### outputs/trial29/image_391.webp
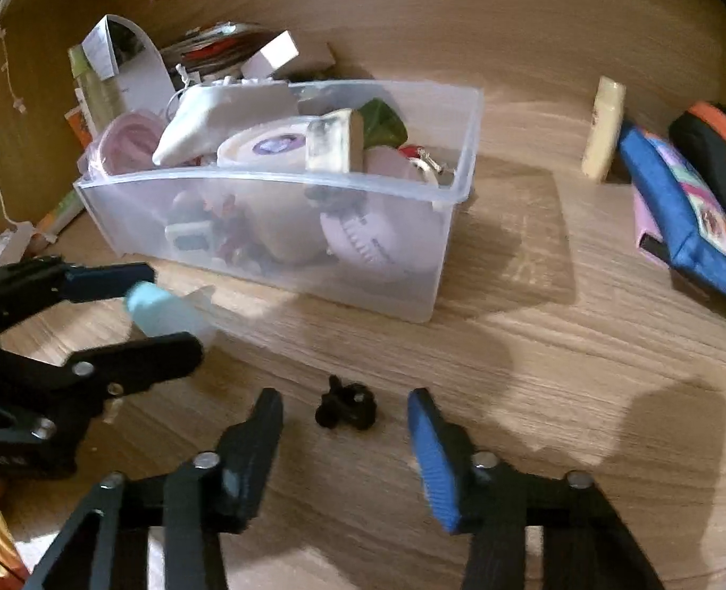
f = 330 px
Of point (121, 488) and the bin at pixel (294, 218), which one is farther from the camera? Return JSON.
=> {"estimate": "bin at pixel (294, 218)"}
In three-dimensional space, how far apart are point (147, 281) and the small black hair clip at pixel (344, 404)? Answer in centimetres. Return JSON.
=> {"estimate_cm": 12.9}
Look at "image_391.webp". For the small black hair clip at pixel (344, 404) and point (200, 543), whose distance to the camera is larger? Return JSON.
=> {"estimate": "small black hair clip at pixel (344, 404)"}
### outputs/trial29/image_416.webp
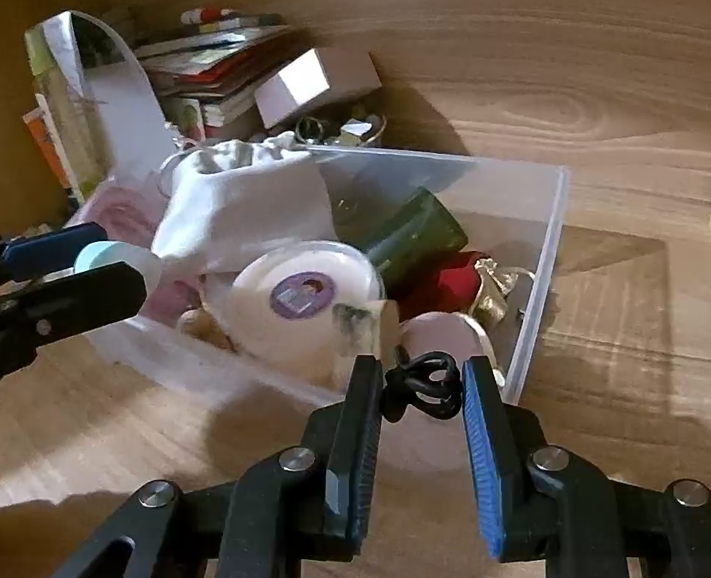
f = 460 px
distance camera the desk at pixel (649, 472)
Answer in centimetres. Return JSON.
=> {"estimate_cm": 16.1}
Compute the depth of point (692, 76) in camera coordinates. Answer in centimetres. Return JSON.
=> {"estimate_cm": 22.3}
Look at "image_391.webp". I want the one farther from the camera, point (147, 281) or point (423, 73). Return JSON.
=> {"estimate": "point (423, 73)"}
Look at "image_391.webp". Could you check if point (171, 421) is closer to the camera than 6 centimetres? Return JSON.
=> {"estimate": false}
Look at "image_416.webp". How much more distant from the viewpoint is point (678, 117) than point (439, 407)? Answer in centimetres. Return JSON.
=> {"estimate_cm": 13.3}
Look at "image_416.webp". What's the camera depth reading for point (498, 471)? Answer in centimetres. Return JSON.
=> {"estimate_cm": 7.3}
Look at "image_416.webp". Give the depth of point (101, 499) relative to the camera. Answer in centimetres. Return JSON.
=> {"estimate_cm": 20.6}
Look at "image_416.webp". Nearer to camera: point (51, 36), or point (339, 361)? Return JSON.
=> {"estimate": "point (339, 361)"}
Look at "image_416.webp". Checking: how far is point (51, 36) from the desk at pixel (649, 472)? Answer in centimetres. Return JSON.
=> {"estimate_cm": 50.2}
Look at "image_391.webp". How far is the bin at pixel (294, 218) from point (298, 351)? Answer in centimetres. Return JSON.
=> {"estimate_cm": 6.0}
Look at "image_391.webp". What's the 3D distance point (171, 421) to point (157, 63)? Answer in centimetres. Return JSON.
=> {"estimate_cm": 32.5}
